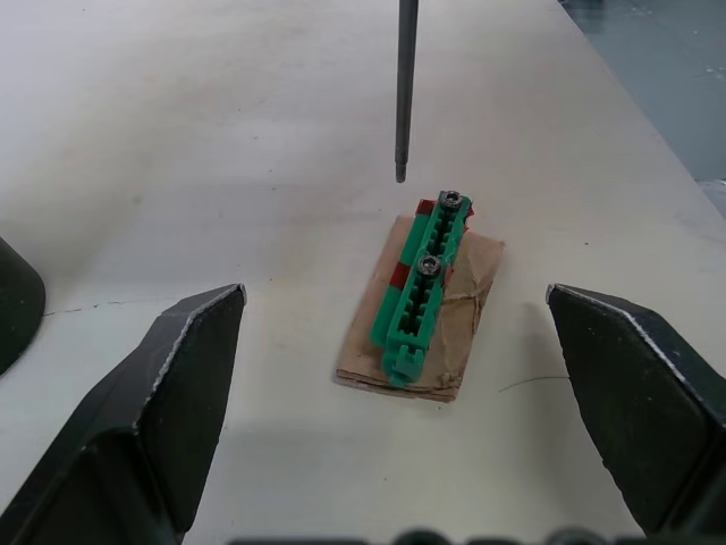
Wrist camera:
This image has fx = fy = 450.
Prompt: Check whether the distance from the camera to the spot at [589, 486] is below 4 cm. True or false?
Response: false

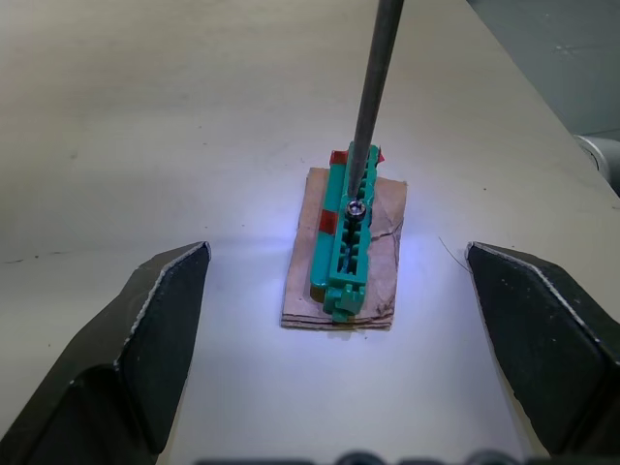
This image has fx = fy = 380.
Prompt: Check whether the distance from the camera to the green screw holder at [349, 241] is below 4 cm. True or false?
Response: false

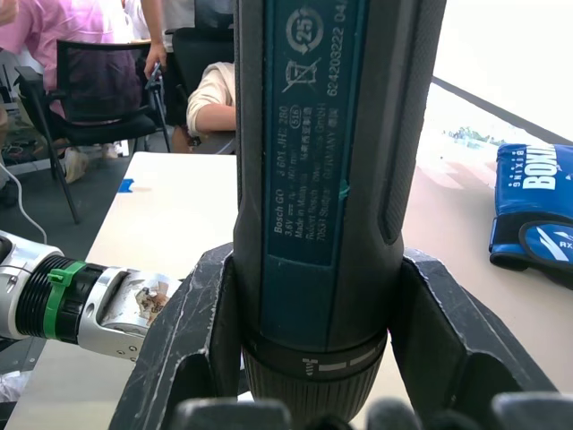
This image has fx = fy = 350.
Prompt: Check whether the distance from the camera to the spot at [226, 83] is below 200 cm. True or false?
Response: true

